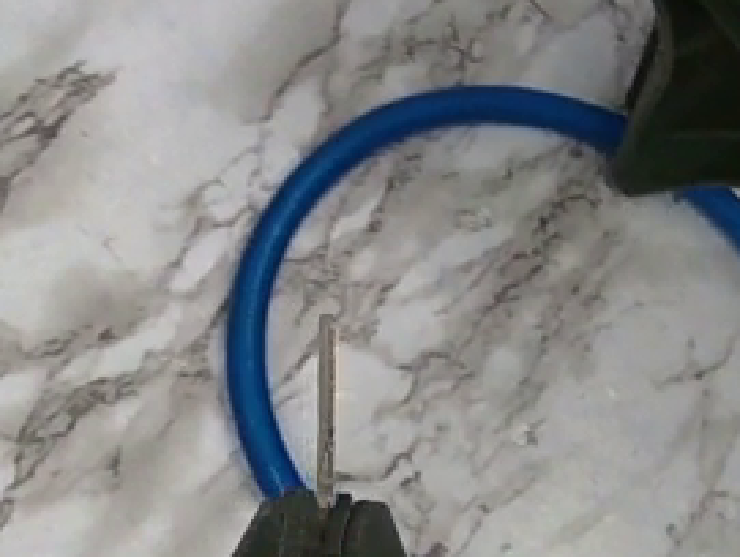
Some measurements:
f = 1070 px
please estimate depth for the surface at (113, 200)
31.4cm

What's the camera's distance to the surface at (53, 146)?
31.4cm

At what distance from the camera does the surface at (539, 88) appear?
35.3cm

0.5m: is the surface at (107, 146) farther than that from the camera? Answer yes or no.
no

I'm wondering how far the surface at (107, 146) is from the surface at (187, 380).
7.3cm

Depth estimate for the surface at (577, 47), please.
36.0cm

